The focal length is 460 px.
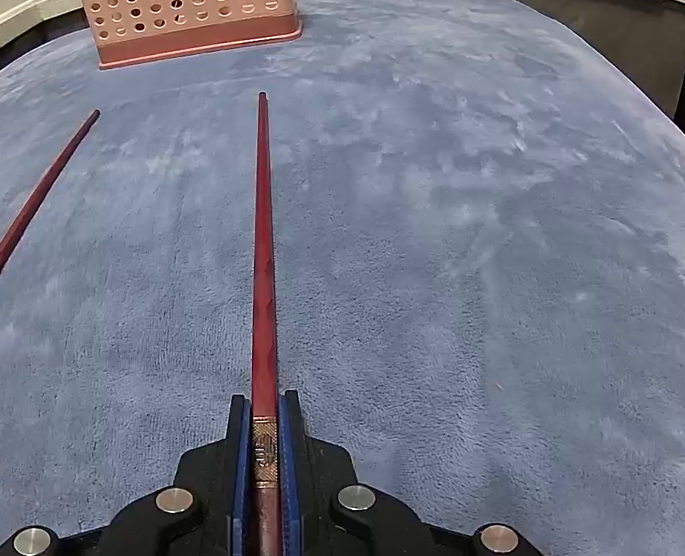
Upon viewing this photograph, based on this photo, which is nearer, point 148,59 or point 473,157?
point 473,157

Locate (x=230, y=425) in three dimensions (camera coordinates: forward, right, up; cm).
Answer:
(10.1, -2.5, -3.4)

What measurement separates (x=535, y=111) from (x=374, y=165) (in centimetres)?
11.8

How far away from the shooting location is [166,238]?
0.172 metres

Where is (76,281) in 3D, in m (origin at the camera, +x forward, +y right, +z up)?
(0.157, -0.102, -0.001)

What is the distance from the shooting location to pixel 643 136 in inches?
8.99

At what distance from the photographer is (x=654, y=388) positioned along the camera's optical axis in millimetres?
121

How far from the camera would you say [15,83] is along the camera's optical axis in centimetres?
36.9

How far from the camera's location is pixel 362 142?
8.48 inches

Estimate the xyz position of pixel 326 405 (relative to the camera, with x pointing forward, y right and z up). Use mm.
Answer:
(122, -4, -35)

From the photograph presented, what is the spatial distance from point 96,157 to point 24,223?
0.194ft

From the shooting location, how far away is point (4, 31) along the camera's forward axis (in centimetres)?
51.4

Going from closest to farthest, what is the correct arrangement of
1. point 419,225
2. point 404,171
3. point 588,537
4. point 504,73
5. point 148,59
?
point 588,537, point 419,225, point 404,171, point 504,73, point 148,59

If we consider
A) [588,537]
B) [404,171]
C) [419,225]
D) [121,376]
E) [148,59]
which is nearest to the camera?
[588,537]

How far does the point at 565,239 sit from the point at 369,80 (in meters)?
0.163

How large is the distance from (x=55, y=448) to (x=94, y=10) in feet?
1.207

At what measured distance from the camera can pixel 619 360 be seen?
12.8 cm

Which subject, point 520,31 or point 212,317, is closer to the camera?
point 212,317

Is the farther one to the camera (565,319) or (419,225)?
(419,225)

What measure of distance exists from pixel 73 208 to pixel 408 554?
0.670 feet

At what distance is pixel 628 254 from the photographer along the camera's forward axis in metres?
0.160

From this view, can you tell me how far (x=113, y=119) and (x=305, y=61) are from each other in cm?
13.7

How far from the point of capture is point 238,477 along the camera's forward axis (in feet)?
0.272
